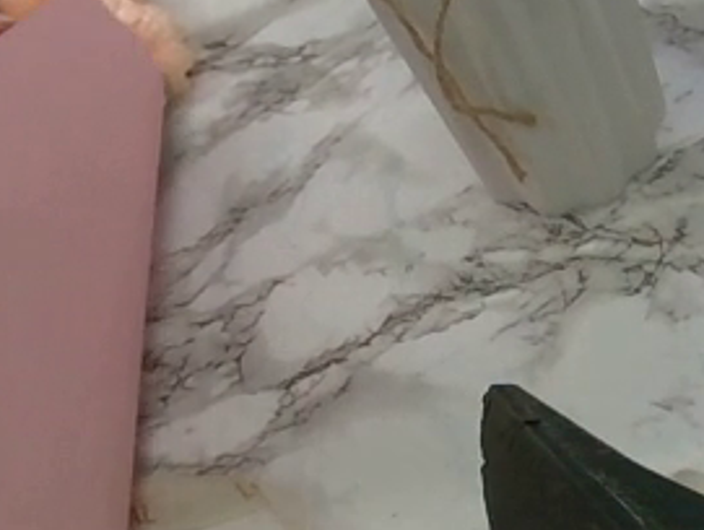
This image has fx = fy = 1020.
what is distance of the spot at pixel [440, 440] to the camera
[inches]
Looks like 16.5 inches.
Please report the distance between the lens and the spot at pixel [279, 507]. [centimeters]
43.5 centimeters.
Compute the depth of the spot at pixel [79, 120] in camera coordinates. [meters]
I'd say 0.447 meters.
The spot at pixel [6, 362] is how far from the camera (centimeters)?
Approximately 40.1 centimeters.
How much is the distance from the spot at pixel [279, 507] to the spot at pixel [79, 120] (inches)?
It comes to 7.5 inches.
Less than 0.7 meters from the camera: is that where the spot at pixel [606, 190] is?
Yes.
